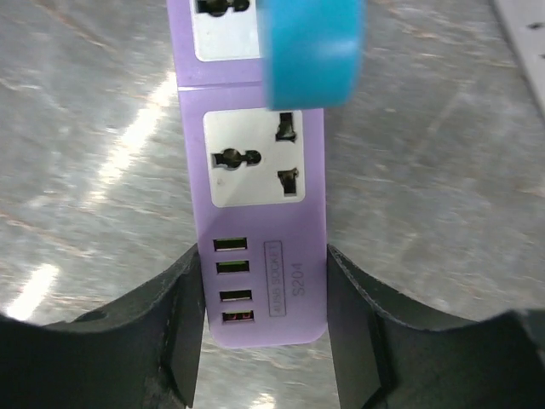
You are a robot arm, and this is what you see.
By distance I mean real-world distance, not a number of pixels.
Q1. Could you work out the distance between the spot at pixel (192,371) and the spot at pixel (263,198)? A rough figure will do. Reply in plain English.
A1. 7 cm

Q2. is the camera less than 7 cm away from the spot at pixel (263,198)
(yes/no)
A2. No

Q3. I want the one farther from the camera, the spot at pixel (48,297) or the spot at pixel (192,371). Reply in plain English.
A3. the spot at pixel (48,297)

